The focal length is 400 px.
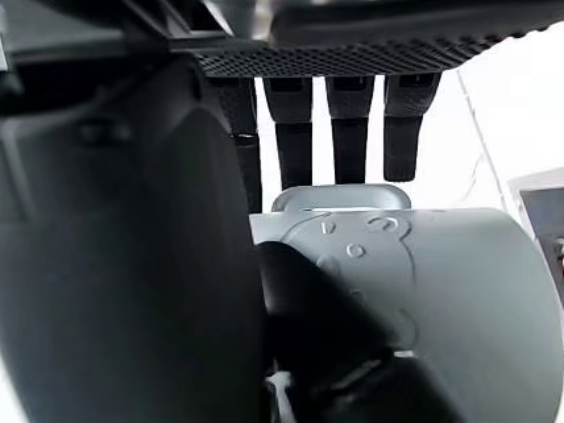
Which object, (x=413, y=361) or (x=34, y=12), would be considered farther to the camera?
(x=413, y=361)

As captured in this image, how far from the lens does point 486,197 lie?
75.8cm

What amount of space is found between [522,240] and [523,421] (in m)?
0.044

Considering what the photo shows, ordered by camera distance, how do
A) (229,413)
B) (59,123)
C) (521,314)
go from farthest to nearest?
1. (521,314)
2. (229,413)
3. (59,123)

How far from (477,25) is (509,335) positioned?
0.241 ft

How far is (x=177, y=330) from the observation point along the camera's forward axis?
0.053m

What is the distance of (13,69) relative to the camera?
0.161 feet

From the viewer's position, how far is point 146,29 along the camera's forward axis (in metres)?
0.051

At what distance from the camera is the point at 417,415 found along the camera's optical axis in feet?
0.217

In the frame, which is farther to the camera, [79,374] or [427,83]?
[427,83]

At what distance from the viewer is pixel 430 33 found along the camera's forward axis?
0.053m

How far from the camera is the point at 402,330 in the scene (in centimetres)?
9.0

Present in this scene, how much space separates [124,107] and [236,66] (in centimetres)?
4.5

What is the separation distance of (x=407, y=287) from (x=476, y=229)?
28mm

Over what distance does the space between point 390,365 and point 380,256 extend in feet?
0.102

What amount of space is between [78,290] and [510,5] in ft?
0.203

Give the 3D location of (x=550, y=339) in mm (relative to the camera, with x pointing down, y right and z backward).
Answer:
(31, 64, -90)

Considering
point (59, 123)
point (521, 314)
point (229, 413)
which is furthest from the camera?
point (521, 314)

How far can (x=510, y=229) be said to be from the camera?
0.103 m

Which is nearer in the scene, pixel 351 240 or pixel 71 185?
pixel 71 185

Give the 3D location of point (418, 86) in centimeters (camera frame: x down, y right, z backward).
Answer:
(-3.5, 3.8, -10.5)

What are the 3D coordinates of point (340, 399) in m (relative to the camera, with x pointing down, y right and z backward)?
(0.033, 0.011, -0.071)

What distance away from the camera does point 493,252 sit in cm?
9.9
